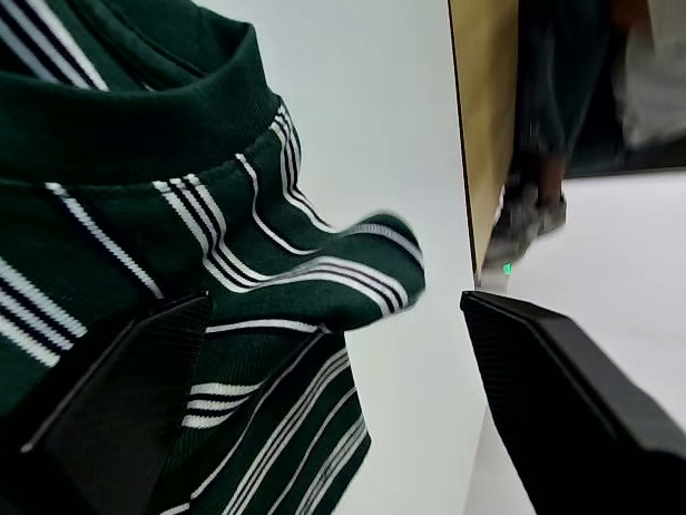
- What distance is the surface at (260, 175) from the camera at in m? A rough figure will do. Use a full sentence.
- From where the picture was taken, the surface at (260, 175) is about 0.12 meters away.
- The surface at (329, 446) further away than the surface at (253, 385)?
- yes
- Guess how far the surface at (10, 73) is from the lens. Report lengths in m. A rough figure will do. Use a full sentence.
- The distance between the lens and the surface at (10, 73) is 0.07 meters.
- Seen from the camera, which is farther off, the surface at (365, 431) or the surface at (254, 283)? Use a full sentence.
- Between the surface at (365, 431) and the surface at (254, 283), the one lying at greater depth is the surface at (365, 431).
